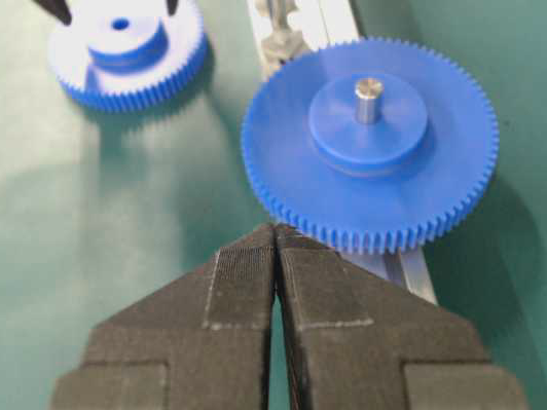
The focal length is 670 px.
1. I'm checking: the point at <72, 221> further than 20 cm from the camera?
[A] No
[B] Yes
B
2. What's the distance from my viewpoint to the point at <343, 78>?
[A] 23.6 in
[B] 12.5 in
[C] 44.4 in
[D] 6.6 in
B
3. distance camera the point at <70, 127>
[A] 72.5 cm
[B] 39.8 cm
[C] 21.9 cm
B
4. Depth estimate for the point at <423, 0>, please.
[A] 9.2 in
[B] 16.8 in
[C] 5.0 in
B
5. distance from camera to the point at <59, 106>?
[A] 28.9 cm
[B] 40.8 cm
B
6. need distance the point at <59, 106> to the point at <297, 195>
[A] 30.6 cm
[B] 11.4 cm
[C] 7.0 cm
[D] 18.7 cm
D
